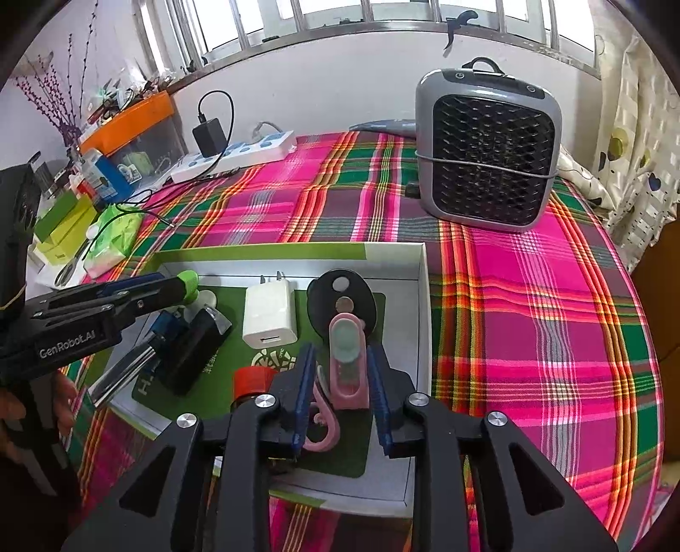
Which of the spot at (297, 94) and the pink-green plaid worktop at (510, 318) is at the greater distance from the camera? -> spot at (297, 94)
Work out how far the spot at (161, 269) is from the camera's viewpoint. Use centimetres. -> 21.5
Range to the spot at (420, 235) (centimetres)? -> 20.6
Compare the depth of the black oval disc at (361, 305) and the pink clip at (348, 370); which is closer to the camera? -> pink clip
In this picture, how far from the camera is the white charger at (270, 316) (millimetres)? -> 153
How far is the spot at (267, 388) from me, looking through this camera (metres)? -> 0.119
